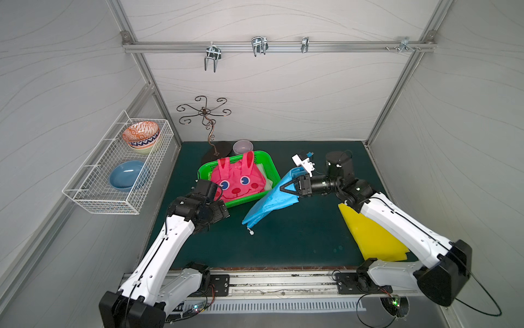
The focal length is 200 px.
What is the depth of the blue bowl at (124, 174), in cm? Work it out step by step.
True span: about 9.9 cm
Opposite edges: (117, 189), (130, 160)
Apparent span = sqrt((130 - 117)^2 + (189 - 160)^2) = 32 px
Depth = focal length * true span / apparent span = 200 * 9.9 / 32 = 61.9 cm
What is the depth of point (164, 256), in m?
0.437
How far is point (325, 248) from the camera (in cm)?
83.6
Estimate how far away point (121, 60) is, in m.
0.782
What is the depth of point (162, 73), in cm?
92.4
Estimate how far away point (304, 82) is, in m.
0.979
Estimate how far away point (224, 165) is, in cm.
100.5
